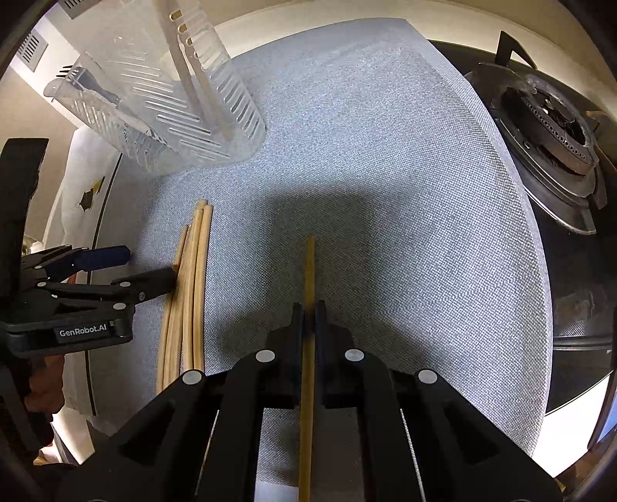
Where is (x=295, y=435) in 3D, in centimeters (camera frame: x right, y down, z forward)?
(-0.7, 10.3, 10.5)

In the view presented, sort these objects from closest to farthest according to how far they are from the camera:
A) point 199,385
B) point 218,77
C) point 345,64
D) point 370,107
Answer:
1. point 199,385
2. point 218,77
3. point 370,107
4. point 345,64

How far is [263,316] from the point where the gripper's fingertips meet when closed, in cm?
2.8

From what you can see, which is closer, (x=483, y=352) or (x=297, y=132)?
(x=483, y=352)

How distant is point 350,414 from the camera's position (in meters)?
0.10

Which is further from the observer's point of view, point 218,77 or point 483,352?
point 218,77

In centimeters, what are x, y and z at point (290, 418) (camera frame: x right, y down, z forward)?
(-1.0, 9.2, 11.0)

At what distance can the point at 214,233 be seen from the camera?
16.0 cm

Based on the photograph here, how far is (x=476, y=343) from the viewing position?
0.08 meters

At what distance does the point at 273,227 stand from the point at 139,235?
144 mm

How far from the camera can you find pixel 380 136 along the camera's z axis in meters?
0.14

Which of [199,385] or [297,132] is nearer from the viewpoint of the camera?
[199,385]

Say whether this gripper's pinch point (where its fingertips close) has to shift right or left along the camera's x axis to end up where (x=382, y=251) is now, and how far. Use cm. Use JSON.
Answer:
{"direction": "right", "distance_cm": 3.8}

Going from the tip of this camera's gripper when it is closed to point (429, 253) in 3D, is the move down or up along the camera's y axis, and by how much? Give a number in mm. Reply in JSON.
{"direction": "up", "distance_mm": 37}

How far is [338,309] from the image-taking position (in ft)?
0.40

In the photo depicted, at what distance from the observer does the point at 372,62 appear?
5.91 inches

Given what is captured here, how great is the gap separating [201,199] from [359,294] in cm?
14.0

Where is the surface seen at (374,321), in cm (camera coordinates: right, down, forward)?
(3.3, 3.4, 11.4)

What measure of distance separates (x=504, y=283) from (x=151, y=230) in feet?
0.84

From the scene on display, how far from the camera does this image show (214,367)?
131mm

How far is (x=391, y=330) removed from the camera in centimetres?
10.9

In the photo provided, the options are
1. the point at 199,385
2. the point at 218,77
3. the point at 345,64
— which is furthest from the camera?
the point at 345,64

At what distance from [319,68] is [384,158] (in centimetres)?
13.8

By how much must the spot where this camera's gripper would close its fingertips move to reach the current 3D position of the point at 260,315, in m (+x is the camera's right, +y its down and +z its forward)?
(-0.029, -0.001, 0.004)

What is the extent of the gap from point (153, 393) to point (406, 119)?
0.891 feet

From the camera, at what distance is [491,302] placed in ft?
0.27

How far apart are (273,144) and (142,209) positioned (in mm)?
149
